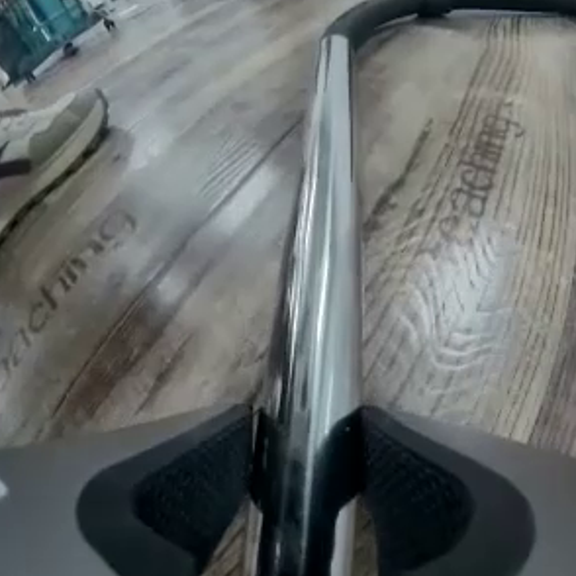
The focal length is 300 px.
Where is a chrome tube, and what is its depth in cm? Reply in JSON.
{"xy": [304, 480], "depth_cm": 8.6}
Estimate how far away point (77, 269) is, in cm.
17.1
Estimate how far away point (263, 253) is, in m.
0.147
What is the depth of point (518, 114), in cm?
17.0
